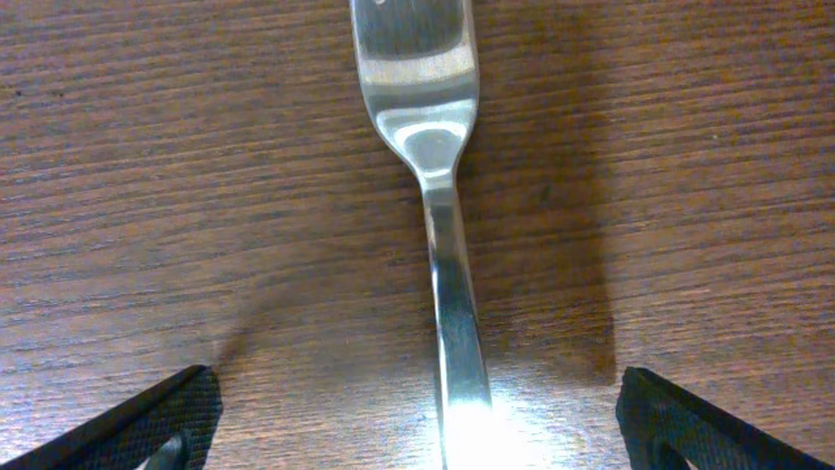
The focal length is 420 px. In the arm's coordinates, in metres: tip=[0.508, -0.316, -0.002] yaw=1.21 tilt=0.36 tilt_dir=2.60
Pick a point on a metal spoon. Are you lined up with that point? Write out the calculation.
Metal spoon: at (437, 261)
Spot straight below the gripper: (411, 377)
Offset right in the picture ≈ 0.005 m
Offset up in the picture ≈ 0.029 m
Picture right, in the arm's axes = (cos(yaw), sin(yaw)) = (cos(1.21), sin(1.21)) = (0.353, 0.936)
Picture up, in the arm's axes = (-sin(yaw), cos(yaw)) = (-0.936, 0.353)
Move = offset right × picture right + offset up × picture up = 0.005 × (0.353, 0.936) + 0.029 × (-0.936, 0.353) = (-0.025, 0.015) m
Goal = tip + move = (0.508, -0.316) + (-0.025, 0.015) = (0.483, -0.301) m
Length of the move = √((-0.025)² + 0.015²) = 0.029 m
Lined up (within 0.02 m)? 0.029 ≥ 0.02, so no
